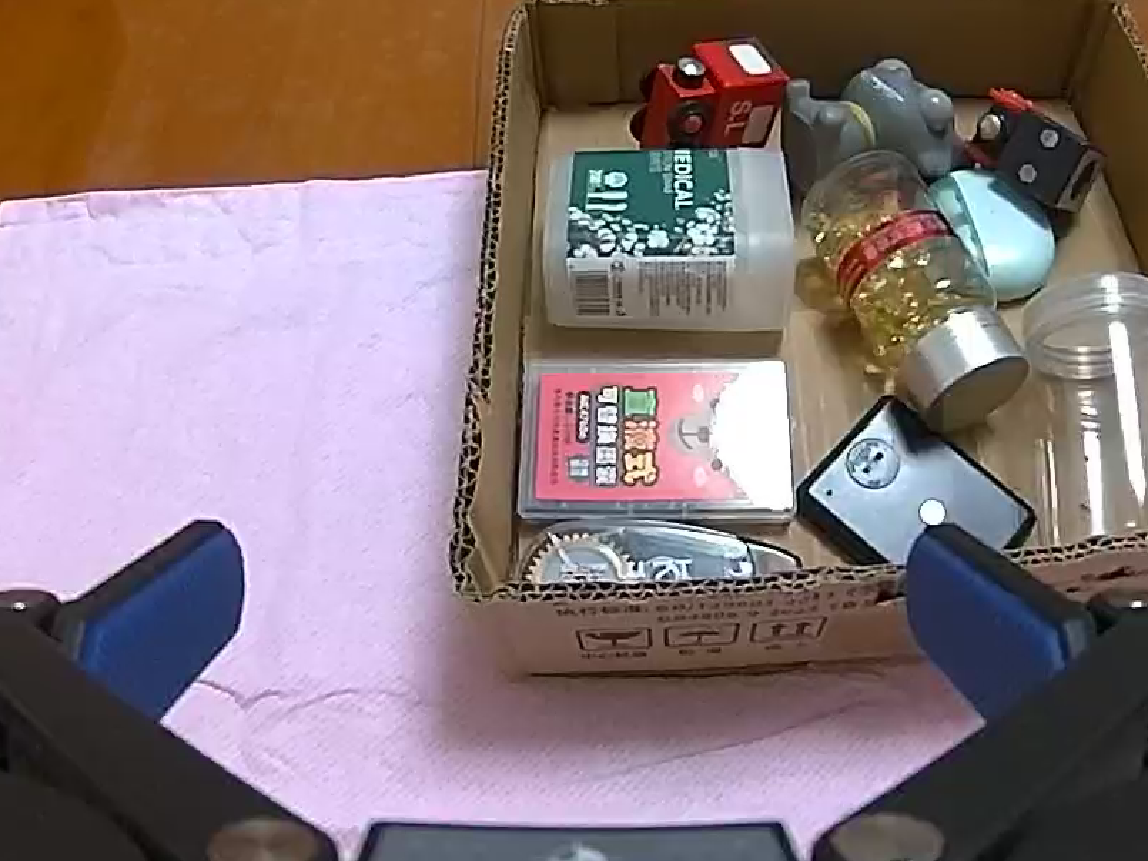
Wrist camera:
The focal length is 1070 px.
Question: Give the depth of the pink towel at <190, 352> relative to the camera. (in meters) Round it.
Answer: 0.40

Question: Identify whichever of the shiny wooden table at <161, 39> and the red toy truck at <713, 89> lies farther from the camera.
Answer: shiny wooden table

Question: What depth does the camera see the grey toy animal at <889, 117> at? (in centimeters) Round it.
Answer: 39

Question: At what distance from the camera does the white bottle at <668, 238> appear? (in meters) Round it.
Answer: 0.34

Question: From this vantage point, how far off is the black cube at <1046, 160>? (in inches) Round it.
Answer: 14

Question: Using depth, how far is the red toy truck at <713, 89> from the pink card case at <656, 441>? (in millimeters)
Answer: 134

